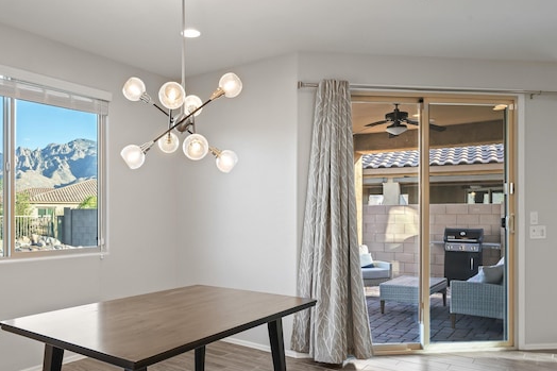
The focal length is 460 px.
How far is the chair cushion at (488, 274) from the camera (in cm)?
412.9
